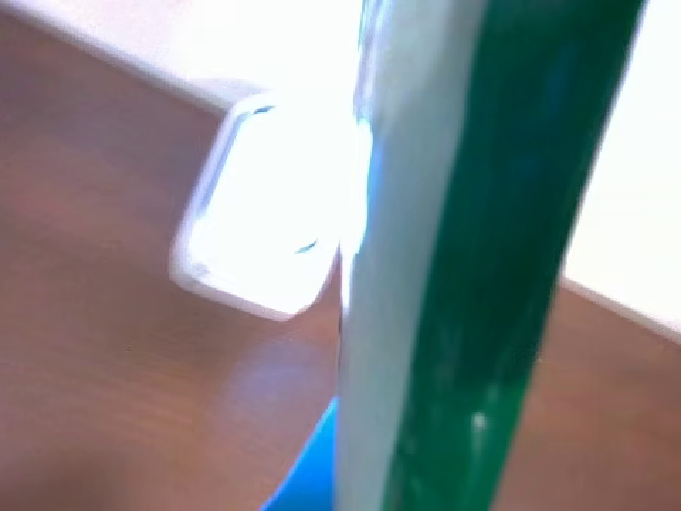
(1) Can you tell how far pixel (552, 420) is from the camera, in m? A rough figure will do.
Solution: About 0.37 meters from the camera.
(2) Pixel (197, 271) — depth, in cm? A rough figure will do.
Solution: Depth: 35 centimeters.
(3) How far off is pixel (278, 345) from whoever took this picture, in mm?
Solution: It's roughly 343 millimeters from the lens.
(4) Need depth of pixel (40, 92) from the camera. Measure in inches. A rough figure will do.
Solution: Somewhere near 15 inches.
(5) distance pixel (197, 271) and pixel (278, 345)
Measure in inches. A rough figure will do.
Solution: roughly 3 inches
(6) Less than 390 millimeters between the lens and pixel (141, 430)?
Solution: yes
